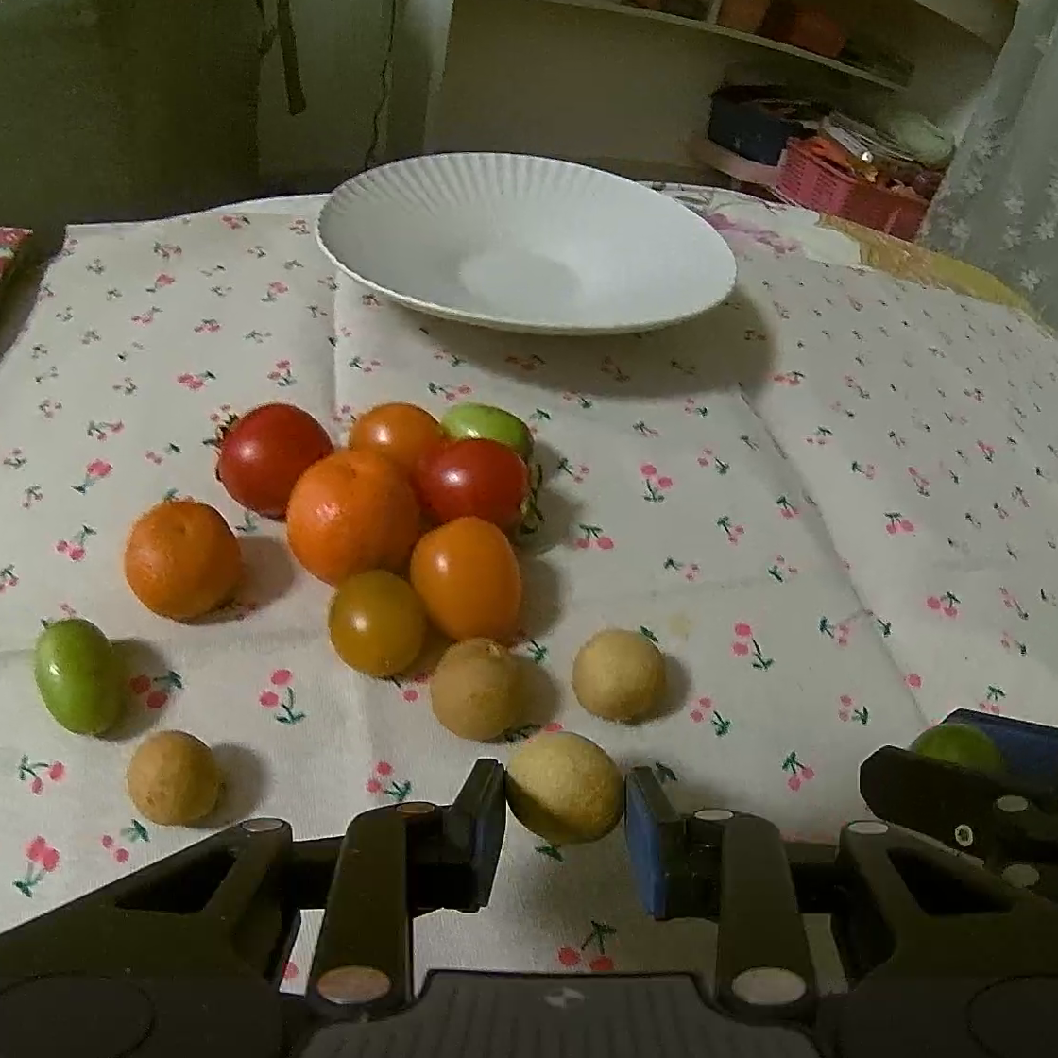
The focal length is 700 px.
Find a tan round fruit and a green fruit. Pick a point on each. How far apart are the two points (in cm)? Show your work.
Tan round fruit: pixel (566, 788), depth: about 14.2 cm
Green fruit: pixel (76, 677), depth: about 16.2 cm
Gap across the image: about 13.7 cm
Depth gap = 16.2 - 14.2 = 2.0 cm
Distance = sqrt(gap across the image^2 + depth gap^2) = sqrt(13.7^2 + 2.0^2) = 13.8 cm
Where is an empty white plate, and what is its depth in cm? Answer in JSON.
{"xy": [528, 243], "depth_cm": 36.1}
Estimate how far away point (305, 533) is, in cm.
20.1
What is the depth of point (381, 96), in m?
0.834
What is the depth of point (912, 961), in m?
0.060
